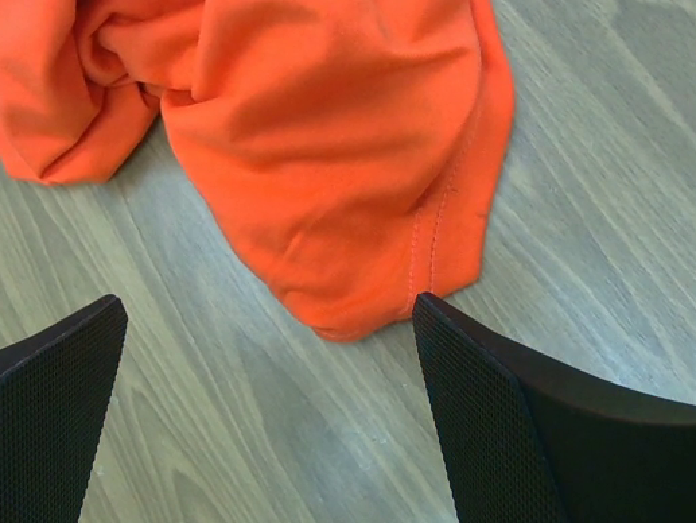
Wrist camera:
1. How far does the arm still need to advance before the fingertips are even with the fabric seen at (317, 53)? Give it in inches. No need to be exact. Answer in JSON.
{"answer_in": 3}
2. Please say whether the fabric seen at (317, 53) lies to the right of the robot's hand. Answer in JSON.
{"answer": true}
